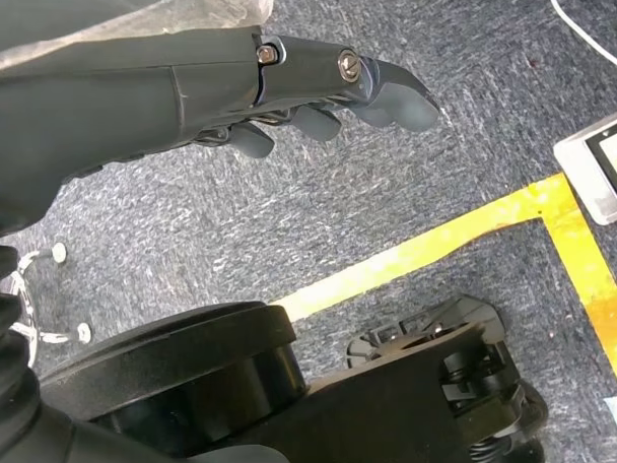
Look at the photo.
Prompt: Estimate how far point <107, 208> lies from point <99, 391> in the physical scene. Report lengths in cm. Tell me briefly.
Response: approx 92.7 centimetres

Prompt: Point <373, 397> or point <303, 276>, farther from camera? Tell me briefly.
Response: Point <303, 276> sits farther back.

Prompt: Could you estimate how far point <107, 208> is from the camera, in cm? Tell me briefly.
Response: 97.2 centimetres, roughly.

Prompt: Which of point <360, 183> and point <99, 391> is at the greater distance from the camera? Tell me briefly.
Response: I'd go with point <360, 183>.

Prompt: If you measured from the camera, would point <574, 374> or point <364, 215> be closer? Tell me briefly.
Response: Point <574, 374>, I think.

